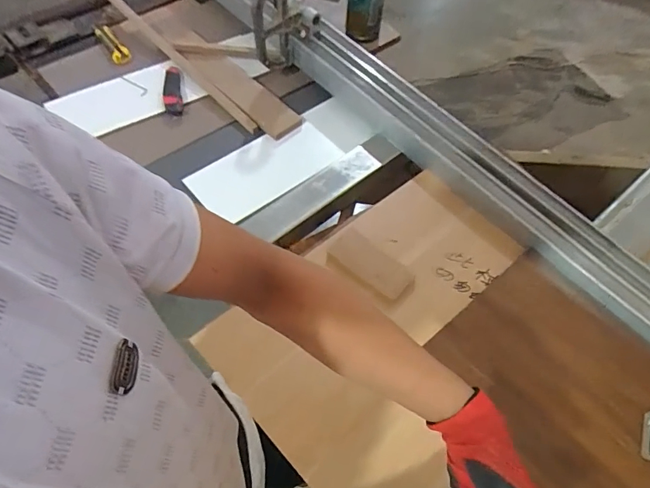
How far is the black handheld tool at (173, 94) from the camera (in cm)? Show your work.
Edge pixels: (170, 66), (175, 116)
Actual size parallel to the image plane ≈ 11.6 cm
Size in the image = √((175 - 170)² + (116 - 66)²) = 50 px
Focal length ≈ 430 px
Depth = focal length · actual size / size in the image = 430 · 11.6 / 50 = 99.8 cm
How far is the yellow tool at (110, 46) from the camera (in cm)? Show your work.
Edge pixels: (101, 26), (125, 64)
Actual size parallel to the image plane ≈ 11.4 cm
Size in the image = √((125 - 101)² + (64 - 26)²) = 45 px
Depth = focal length · actual size / size in the image = 430 · 11.4 / 45 = 108.9 cm
